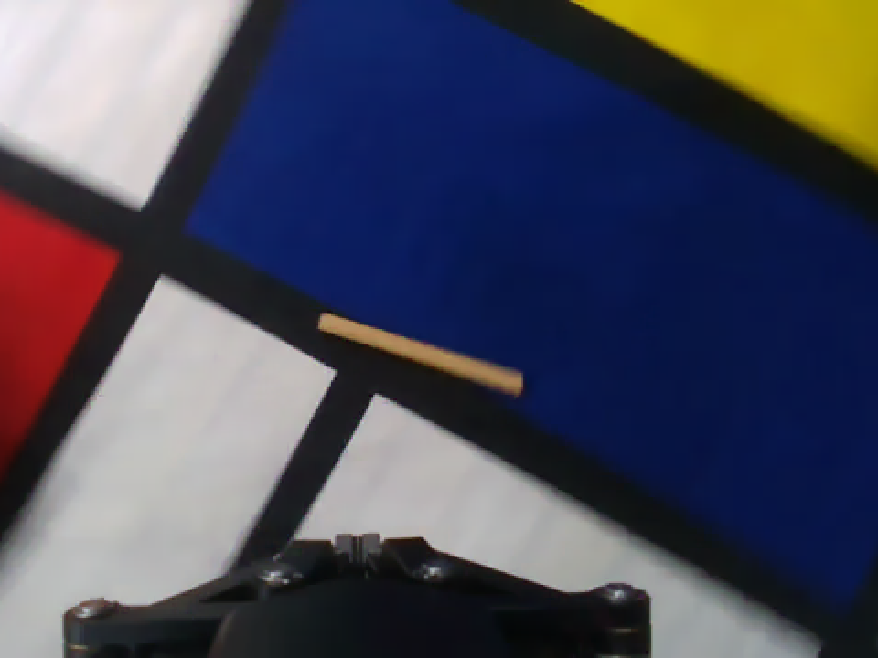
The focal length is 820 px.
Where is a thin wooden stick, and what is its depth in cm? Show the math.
Location: (463, 366)
Edge pixels: (320, 318), (521, 385)
Apparent size = sqrt((521 - 320)**2 + (385 - 318)**2) = 212 px
True size ~ 10.2 cm
Depth = focal length * true size / apparent size = 820 * 10.2 / 212 = 39.5 cm
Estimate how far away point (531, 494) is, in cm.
39.8
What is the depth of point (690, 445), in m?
0.399
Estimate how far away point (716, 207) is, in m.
0.402
